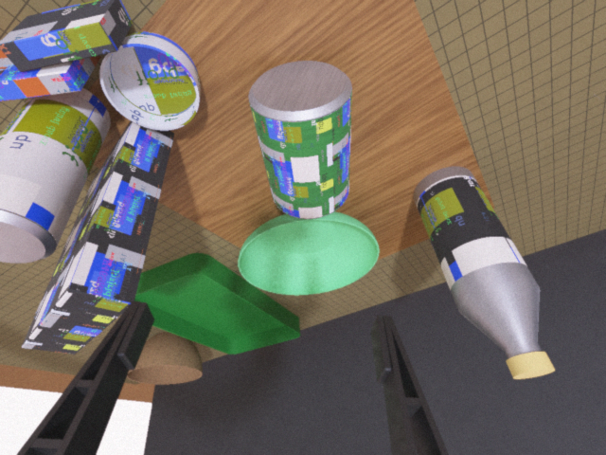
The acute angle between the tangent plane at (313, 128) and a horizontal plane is 9°.
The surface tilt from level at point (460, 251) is 90°.
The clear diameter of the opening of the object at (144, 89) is 6.3 cm.
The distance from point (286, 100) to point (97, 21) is 11.6 cm.
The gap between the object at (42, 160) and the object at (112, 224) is 1.0 cm.
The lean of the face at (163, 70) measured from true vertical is 90°.
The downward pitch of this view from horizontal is 37°.
